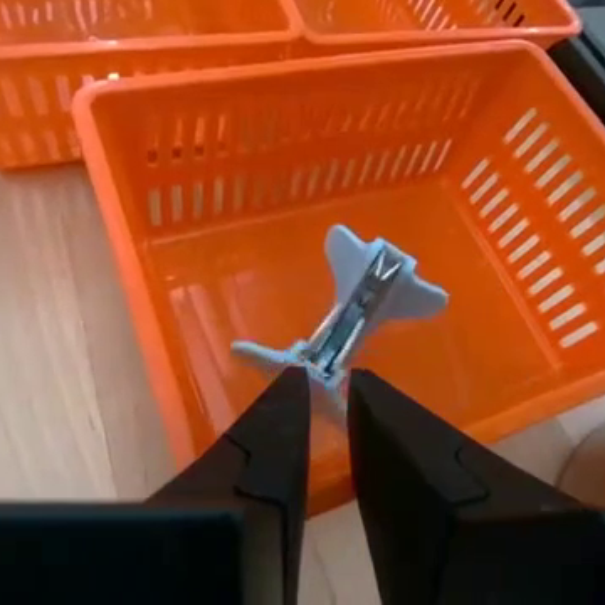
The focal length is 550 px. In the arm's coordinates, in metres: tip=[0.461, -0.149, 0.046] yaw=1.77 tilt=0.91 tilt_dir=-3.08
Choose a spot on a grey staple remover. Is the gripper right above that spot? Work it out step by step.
Grey staple remover: pixel (345, 315)
Spot straight below the gripper: (283, 464)
Gap right in the picture ≈ 0.007 m
Gap up in the picture ≈ 0.026 m
Picture right, in the arm's axes = (cos(yaw), sin(yaw)) = (cos(1.77), sin(1.77)) = (-0.198, 0.980)
Picture up, in the arm's axes = (-sin(yaw), cos(yaw)) = (-0.980, -0.198)
Move = gap right × picture right + gap up × picture up = 0.007 × (-0.198, 0.980) + 0.026 × (-0.980, -0.198) = (-0.027, 0.002) m
New position = tip + move = (0.461, -0.149) + (-0.027, 0.002) = (0.434, -0.147) m
Distance to move = √((-0.027)² + 0.002²) = 0.027 m
Lined up (within 0.02 m)? 0.027 ≥ 0.02, so no
